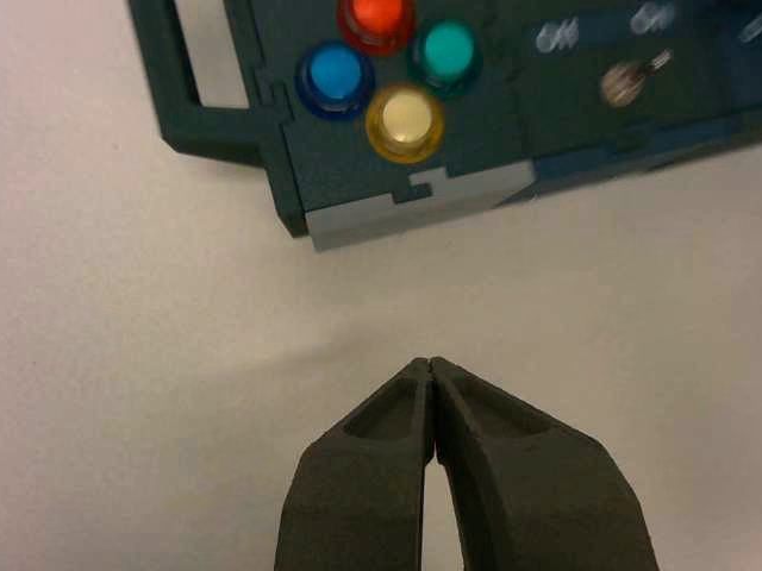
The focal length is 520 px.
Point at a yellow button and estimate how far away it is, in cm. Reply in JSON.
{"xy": [406, 113], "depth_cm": 20.9}
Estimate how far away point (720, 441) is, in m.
0.321
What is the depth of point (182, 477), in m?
0.288
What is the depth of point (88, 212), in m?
0.284
